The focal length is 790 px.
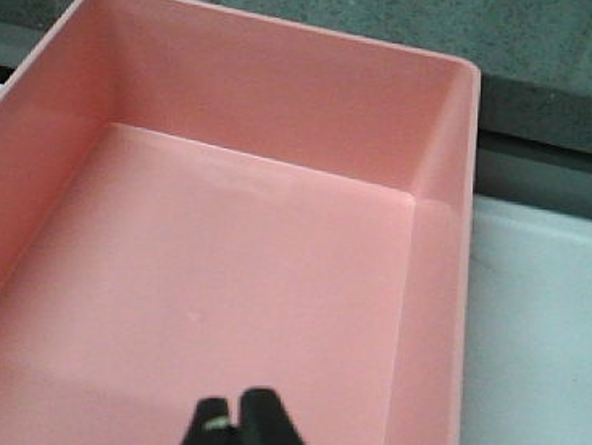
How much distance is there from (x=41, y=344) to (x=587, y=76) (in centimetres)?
36.1

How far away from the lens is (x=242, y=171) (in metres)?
0.531

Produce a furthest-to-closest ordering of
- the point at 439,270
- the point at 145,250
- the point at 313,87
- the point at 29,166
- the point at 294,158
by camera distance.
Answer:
the point at 294,158 > the point at 313,87 > the point at 145,250 > the point at 29,166 > the point at 439,270

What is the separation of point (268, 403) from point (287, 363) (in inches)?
12.53

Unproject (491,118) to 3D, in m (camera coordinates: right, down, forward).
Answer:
(0.122, -0.065, 0.514)

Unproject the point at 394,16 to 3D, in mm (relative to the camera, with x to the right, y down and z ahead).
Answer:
(64, -134, 531)

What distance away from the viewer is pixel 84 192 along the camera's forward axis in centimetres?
49.2

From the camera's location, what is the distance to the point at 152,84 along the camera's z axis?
52.3 centimetres

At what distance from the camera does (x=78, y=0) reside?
1.537 ft

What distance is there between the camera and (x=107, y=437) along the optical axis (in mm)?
372

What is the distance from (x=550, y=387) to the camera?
0.448m

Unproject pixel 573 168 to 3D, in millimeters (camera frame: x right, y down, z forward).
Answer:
(180, -35, 538)

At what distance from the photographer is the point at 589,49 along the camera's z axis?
0.534 meters

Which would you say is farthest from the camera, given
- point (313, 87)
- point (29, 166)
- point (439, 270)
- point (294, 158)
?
point (294, 158)

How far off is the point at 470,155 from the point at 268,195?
0.482 ft

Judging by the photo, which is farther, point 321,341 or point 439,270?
point 321,341

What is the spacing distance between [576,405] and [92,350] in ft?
0.853

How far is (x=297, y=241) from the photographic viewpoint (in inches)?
19.39

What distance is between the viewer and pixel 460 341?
1.080 feet

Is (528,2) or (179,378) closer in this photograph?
(179,378)

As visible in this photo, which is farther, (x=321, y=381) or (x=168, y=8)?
(x=168, y=8)

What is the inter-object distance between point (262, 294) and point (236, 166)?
0.114m

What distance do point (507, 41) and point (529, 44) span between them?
0.014 m
